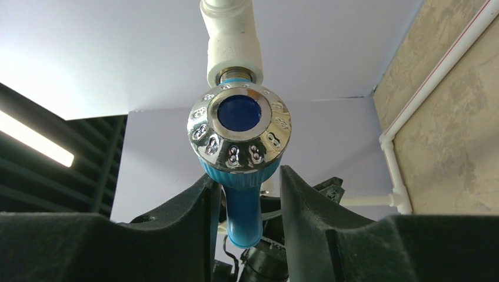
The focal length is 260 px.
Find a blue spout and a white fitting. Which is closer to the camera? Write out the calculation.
Blue spout: pixel (243, 214), depth ~ 12.2 cm
White fitting: pixel (234, 44), depth ~ 16.0 cm
Comparison: 12.2 < 16.0
Answer: blue spout
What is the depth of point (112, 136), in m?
3.005
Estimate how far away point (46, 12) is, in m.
0.600
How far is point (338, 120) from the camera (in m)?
0.897
